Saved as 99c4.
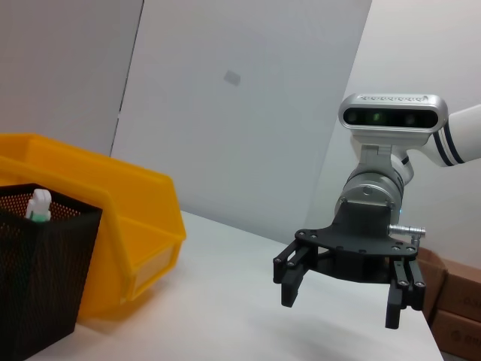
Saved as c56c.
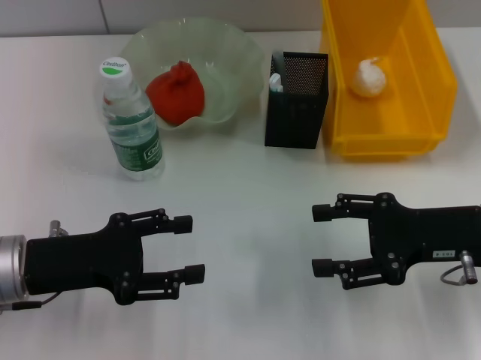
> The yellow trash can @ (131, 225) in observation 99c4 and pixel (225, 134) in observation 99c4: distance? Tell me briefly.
About 0.377 meters.
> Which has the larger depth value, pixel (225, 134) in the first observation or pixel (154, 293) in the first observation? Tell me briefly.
Pixel (225, 134) in the first observation is further.
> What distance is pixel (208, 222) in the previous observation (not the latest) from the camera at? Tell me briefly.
Somewhere near 0.827 meters.
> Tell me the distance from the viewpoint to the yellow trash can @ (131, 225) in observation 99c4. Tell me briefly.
Around 0.517 meters.
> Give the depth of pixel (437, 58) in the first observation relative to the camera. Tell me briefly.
Its depth is about 2.230 meters.
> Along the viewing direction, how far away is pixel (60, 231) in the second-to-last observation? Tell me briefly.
It's about 0.324 meters away.
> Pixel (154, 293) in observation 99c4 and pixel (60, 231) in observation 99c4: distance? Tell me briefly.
It comes to 0.197 meters.
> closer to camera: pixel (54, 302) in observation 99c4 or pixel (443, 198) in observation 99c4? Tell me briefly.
I'd say pixel (54, 302) in observation 99c4.
